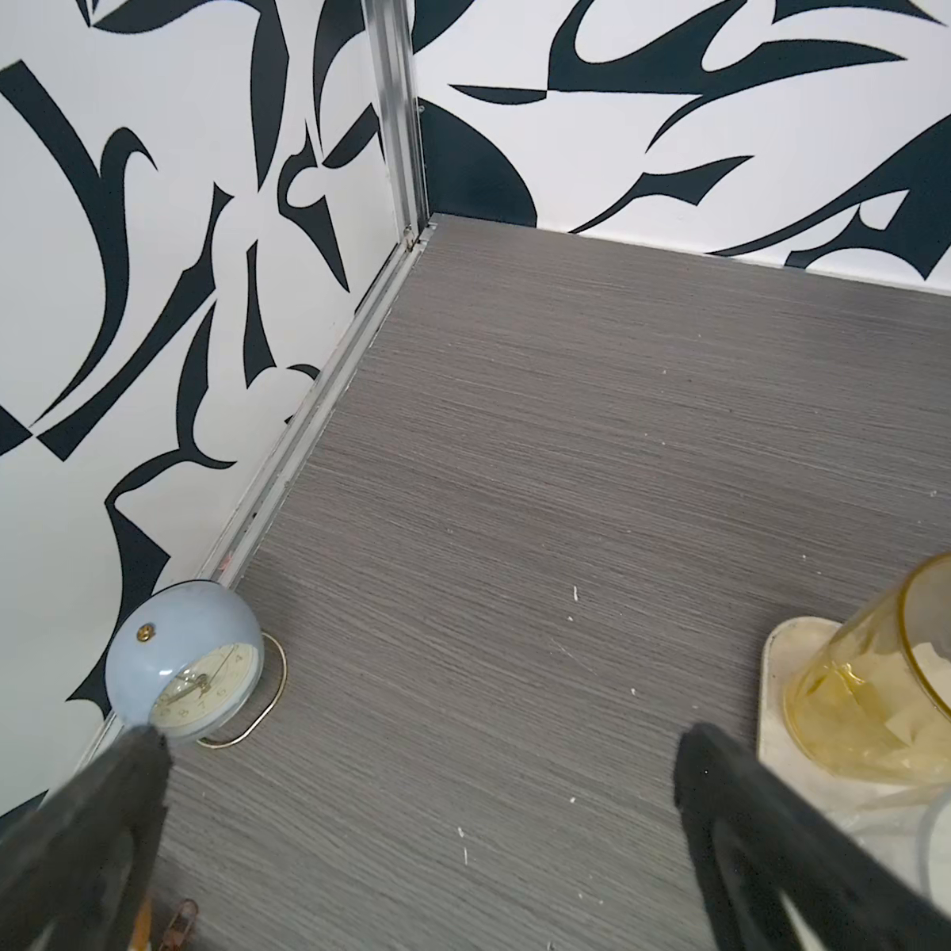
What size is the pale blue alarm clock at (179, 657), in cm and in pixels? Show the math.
Actual size ≈ 8.7 cm
Edge pixels: (139, 607), (229, 718)
Size in the image = √((229 − 139)² + (718 − 607)²) = 143 px
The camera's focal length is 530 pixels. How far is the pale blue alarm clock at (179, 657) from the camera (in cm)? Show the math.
Depth = focal length × actual size / size in the image = 530 × 8.7 / 143 = 32.2 cm
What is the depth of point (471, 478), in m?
0.433
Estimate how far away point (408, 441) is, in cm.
46.1
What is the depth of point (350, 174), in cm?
53.0
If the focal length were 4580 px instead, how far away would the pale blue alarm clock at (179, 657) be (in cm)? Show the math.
Depth = focal length × actual size / size in the image = 4580 × 8.7 / 143 = 278.6 cm
